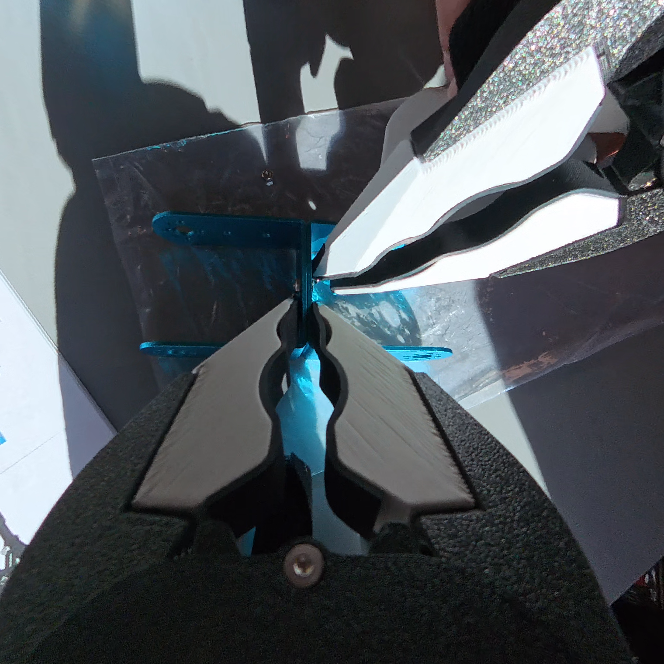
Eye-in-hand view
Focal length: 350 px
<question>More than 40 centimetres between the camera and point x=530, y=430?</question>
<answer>No</answer>
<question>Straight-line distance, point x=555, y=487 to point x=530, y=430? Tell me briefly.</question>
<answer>It comes to 2.6 centimetres.</answer>
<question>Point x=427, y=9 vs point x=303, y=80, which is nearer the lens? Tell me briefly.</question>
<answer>That would be point x=303, y=80.</answer>
